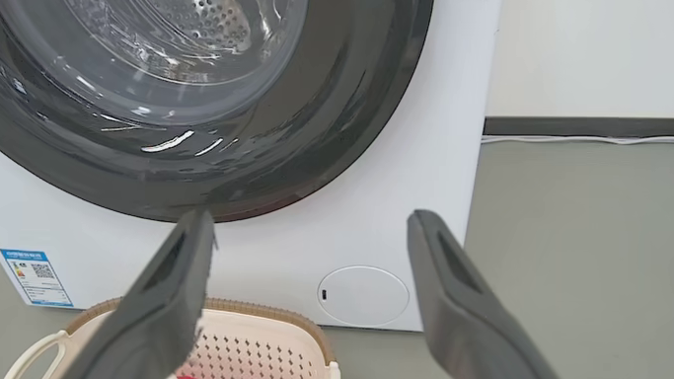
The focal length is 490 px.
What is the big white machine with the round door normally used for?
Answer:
It is normally used for washing clothes.
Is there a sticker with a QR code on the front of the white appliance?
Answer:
Yes, there is a blue and white sticker with a QR code on it.
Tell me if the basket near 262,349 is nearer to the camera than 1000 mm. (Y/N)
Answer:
Y
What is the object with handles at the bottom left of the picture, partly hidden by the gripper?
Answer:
It is a cream-coloured plastic basket with a brown rim.
